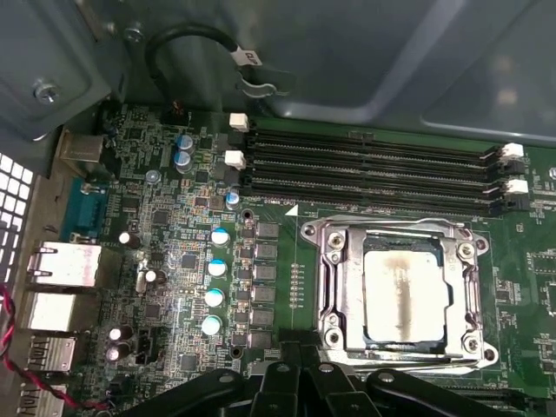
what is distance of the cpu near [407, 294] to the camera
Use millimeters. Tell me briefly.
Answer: About 170 mm from the camera.
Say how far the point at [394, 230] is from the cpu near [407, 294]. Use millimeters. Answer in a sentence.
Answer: They're about 33 mm apart.
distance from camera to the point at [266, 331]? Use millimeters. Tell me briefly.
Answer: 164 mm from the camera.
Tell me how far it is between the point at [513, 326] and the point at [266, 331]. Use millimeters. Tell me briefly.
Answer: About 132 mm apart.
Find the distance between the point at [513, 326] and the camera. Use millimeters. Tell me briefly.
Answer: Around 180 mm.
